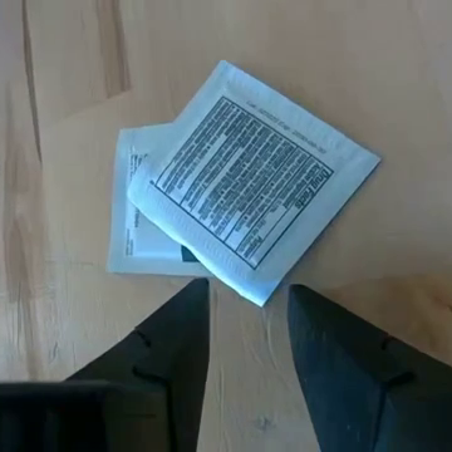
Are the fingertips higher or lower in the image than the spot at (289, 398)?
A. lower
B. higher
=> B
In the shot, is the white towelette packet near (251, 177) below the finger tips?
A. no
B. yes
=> A
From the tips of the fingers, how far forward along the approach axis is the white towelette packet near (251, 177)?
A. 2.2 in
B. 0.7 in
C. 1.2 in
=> B
